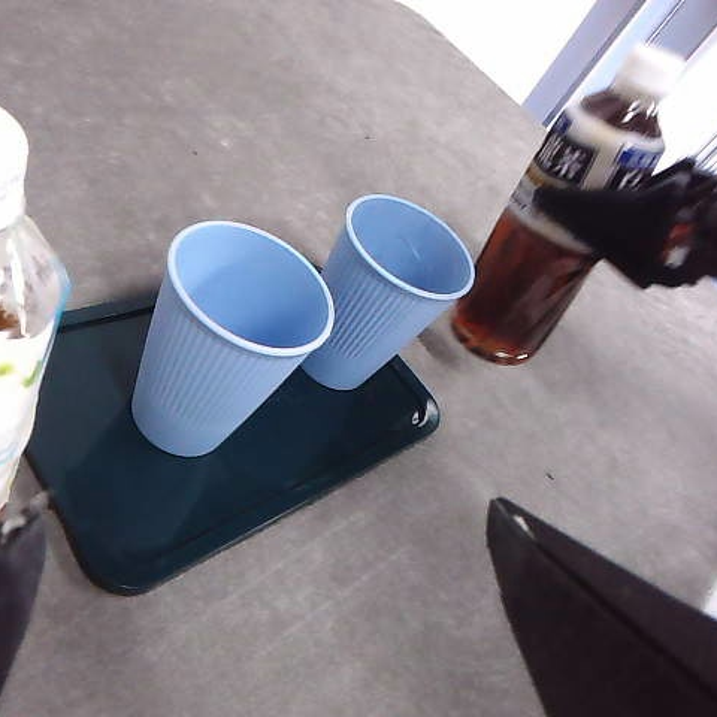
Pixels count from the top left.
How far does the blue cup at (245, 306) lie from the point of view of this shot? 366 millimetres
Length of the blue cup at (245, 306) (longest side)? 119 millimetres
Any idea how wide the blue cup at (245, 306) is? 75 millimetres
